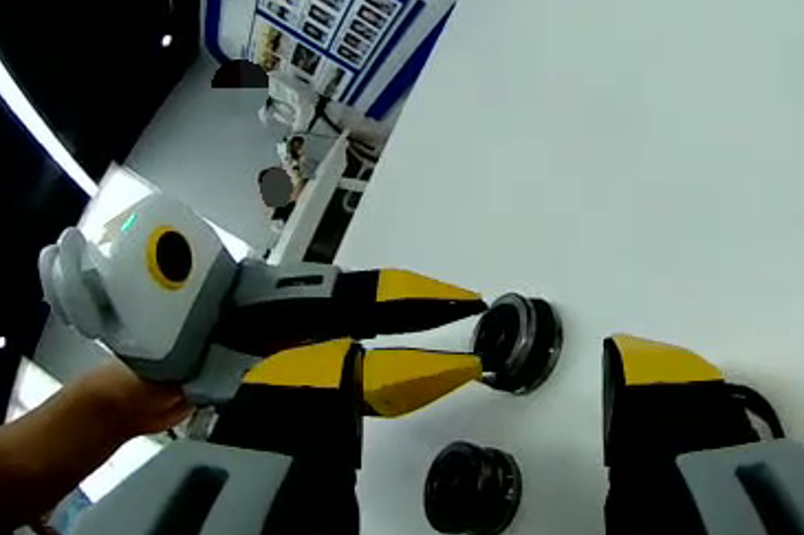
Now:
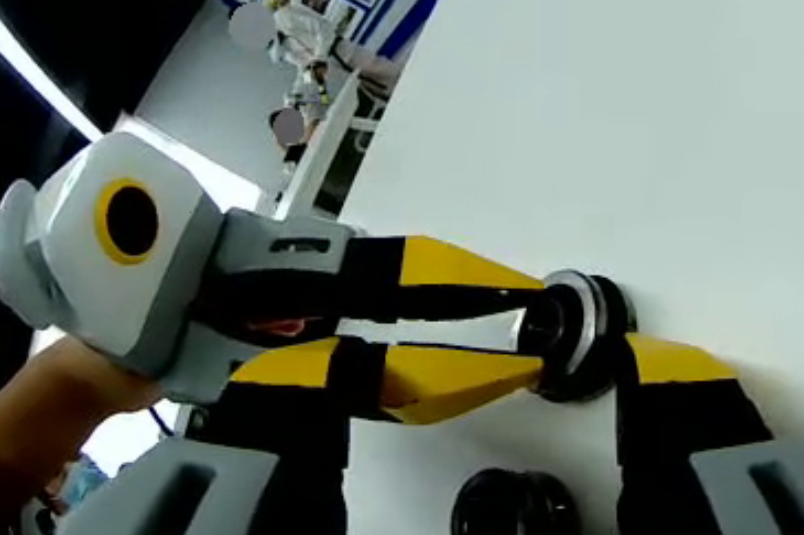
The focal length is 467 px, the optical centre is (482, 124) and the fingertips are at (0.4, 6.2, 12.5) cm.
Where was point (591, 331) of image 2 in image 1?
[523, 338]
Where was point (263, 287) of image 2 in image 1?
[271, 314]
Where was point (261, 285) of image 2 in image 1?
[269, 312]
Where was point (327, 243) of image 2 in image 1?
[321, 278]
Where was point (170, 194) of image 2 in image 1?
[201, 239]
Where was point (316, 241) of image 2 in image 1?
[312, 277]
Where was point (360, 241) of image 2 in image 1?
[346, 275]
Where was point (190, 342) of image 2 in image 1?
[211, 358]
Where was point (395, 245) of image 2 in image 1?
[372, 276]
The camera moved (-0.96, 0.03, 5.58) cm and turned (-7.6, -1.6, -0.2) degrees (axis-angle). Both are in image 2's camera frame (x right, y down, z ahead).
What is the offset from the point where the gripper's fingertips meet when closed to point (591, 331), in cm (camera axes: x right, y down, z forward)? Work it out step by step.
Match in image 1: (523, 338)
Lens distortion: noticeable, but triangulation still works here
Corrected for the turn = (523, 338) rotated by (7.6, 1.6, 0.2) degrees = (533, 268)
Shift in y = 268 - 331 = -63 px
Pixels from centre = 268 - 124 = 144 px
Depth = (focal length * move down - pixels from centre * move ahead) / shift = (467 * 0.03 - 144 * 5.58) / (-63) = (14.01 - 803.52) / (-63) = -789.51 / (-63) = 12.5 cm
Right of the camera: about 3.2 cm
Down from the camera: about 6.1 cm
From the fingertips = (right, down, depth) - fingertips = (3.2, 6.1, 12.5) - (0.4, 6.2, 12.5) = (2.8, -0.1, 0.0) cm
Is that point where the fingertips would close? maybe
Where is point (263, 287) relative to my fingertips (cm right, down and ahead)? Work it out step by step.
Match in image 1: (271, 314)
Lens distortion: too large to triangulate
Estimated depth: about 15.1 cm
Right of the camera: about -8.1 cm
Down from the camera: about 6.0 cm
From the fingertips = (right, down, depth) - fingertips = (-8.1, 6.0, 15.1) - (0.4, 6.2, 12.5) = (-8.5, -0.2, 2.6) cm
Is that point where the fingertips would close? no
